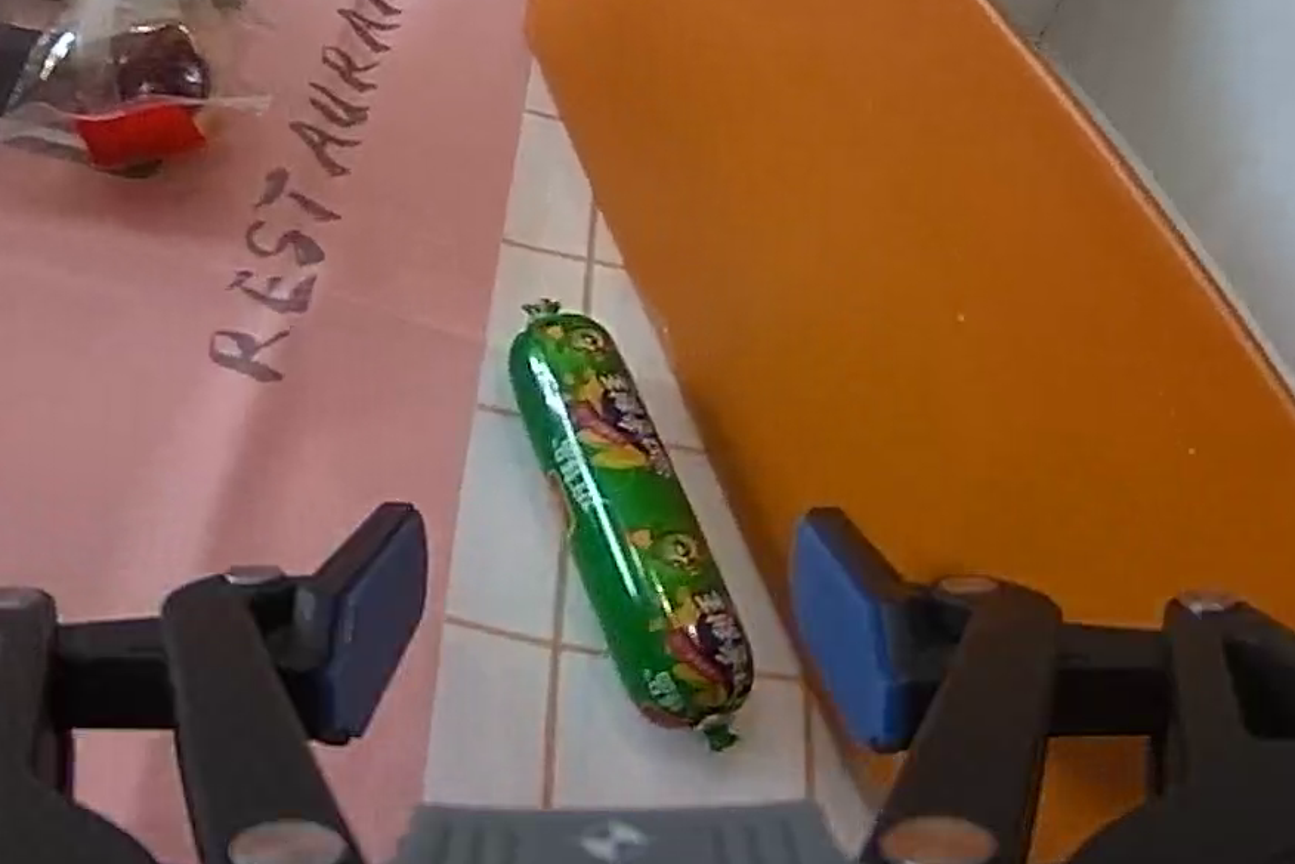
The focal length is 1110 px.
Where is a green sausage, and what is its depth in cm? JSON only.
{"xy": [634, 530], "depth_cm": 18.9}
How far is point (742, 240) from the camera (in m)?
0.211
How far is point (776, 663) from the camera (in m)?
0.200
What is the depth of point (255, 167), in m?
0.245
